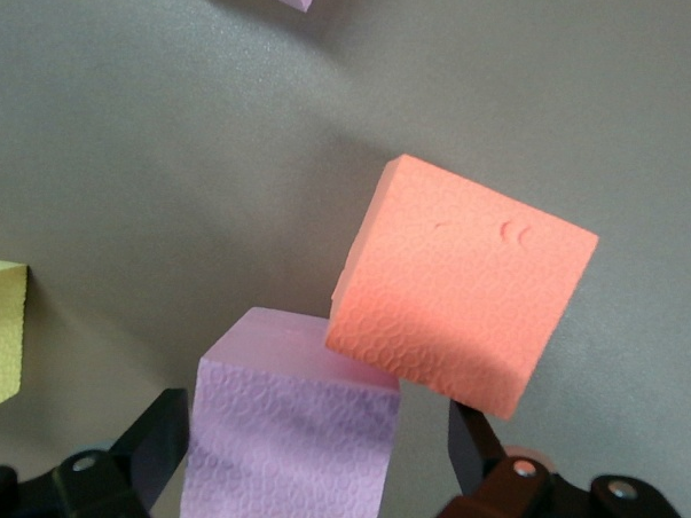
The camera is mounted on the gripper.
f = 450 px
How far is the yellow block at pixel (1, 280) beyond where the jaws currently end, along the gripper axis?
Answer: Looks like 1.7 cm.
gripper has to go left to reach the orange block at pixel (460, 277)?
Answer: nope
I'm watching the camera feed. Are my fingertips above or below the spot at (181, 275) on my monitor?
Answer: In the photo, the fingertips are below the spot at (181, 275).
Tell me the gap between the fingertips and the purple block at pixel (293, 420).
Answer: Estimated at 3.8 cm.
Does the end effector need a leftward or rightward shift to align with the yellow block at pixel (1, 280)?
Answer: Should be left.
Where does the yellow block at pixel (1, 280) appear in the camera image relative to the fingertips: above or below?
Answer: The yellow block at pixel (1, 280) appears above the fingertips in the camera image.
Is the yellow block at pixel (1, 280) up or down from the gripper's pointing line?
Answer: You'd move up.
